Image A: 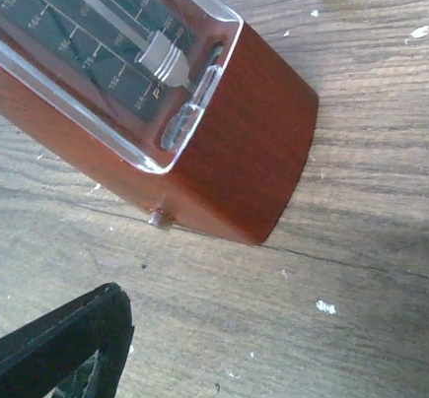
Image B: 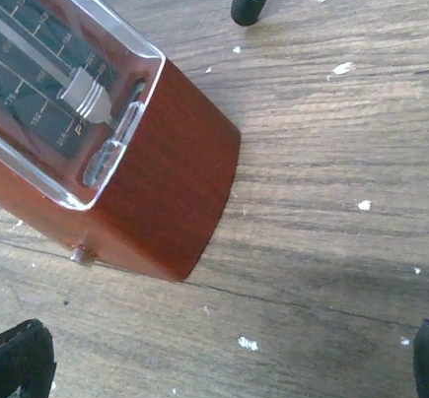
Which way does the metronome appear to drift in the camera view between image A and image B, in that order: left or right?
left
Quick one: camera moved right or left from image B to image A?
left
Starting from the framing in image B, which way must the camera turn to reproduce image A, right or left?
left
